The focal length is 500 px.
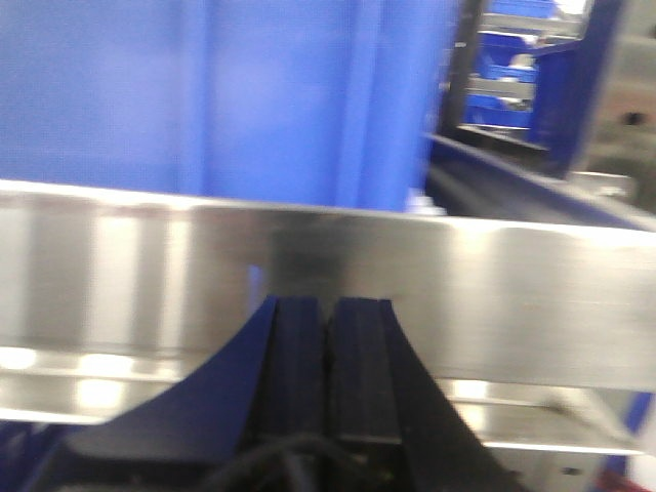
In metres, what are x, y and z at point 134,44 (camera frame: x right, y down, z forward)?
(-0.067, -0.067, 0.189)

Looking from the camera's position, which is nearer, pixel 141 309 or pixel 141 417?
pixel 141 417

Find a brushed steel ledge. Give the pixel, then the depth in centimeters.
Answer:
(514,287), 20.6 centimeters

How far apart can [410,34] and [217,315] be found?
13.2 centimetres

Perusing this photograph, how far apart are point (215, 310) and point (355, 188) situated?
7.9 centimetres

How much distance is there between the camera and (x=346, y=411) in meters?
0.075

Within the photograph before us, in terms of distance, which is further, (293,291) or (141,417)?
(293,291)

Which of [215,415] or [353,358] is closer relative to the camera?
[215,415]

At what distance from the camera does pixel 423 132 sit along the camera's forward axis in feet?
0.681

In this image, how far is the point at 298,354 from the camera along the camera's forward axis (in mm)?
92

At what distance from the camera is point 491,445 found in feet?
0.700

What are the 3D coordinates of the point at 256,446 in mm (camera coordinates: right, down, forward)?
(-7, 28, 64)

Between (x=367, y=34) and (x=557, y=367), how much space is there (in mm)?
155

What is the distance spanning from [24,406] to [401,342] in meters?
0.190

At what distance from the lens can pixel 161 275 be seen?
19.9 centimetres

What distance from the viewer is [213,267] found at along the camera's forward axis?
0.200m

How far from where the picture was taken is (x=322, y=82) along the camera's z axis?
20.1cm

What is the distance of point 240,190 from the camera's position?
0.718ft
